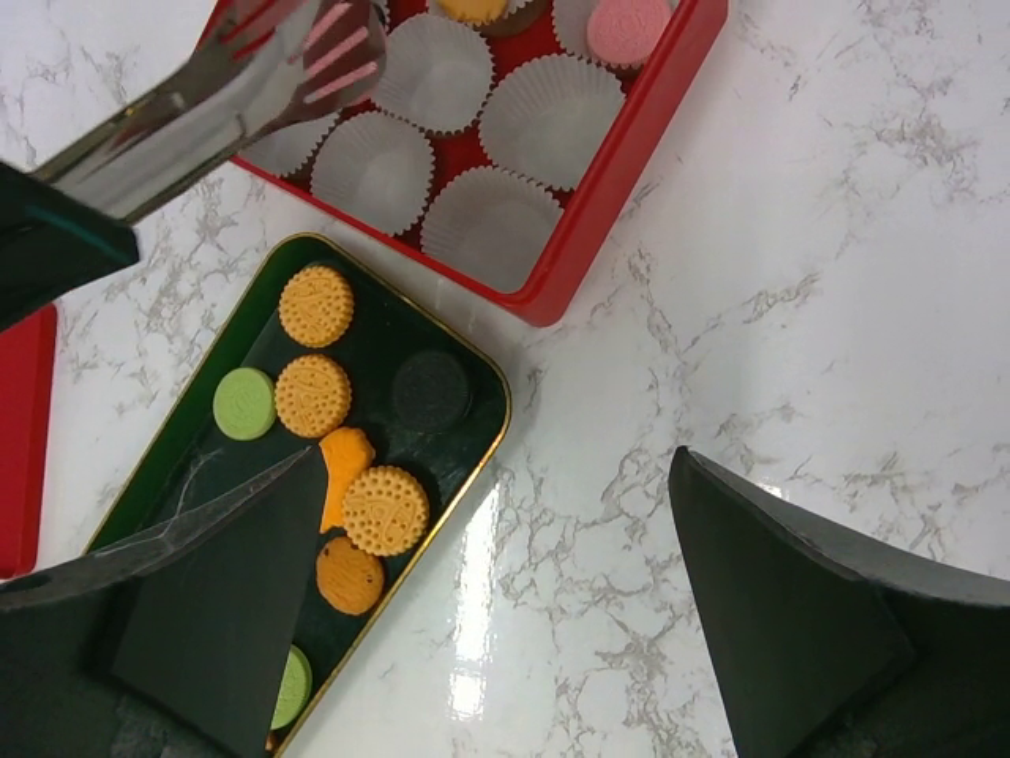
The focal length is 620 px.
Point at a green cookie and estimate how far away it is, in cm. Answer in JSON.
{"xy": [243, 395], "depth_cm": 37.4}
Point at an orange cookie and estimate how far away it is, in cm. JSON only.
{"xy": [349, 575], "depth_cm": 34.1}
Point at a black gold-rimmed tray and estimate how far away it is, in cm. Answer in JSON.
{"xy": [191, 465], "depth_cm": 39.1}
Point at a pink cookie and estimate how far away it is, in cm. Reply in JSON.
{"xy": [625, 30], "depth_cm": 32.1}
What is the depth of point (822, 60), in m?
0.301
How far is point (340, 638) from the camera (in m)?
0.348
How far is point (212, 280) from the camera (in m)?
0.405
